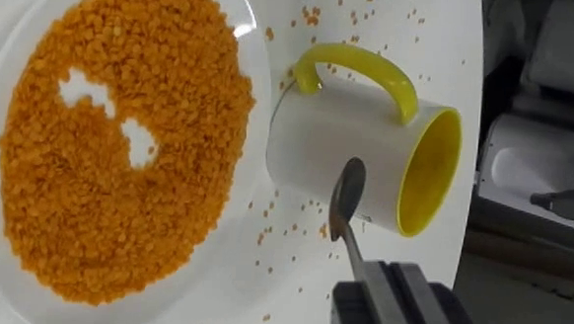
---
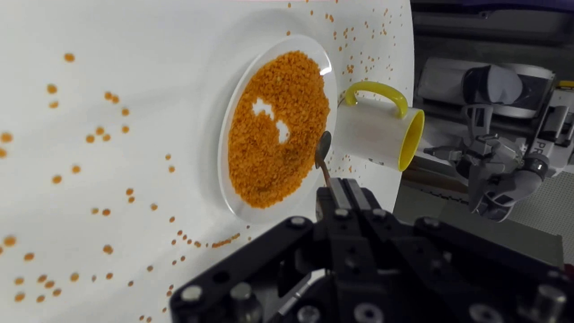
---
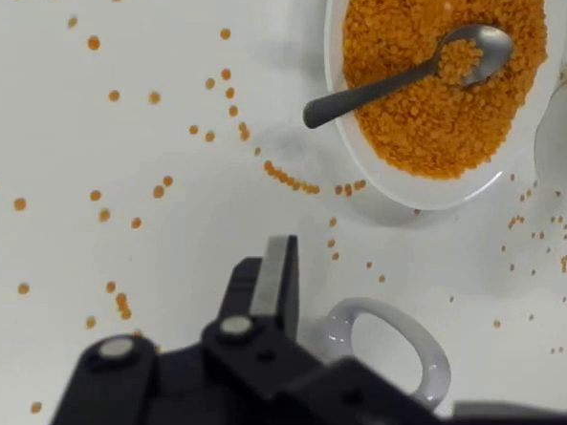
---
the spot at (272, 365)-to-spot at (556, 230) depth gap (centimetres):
36
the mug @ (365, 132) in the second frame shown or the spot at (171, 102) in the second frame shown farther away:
mug @ (365, 132) in the second frame shown
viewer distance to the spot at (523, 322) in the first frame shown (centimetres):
238
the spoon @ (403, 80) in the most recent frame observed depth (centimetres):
30
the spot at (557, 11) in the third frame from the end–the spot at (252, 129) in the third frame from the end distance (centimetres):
183
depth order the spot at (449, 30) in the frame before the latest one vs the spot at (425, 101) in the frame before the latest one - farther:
spot at (449, 30) in the frame before the latest one
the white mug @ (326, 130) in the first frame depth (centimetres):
40
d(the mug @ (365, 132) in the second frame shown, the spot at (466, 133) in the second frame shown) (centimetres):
156
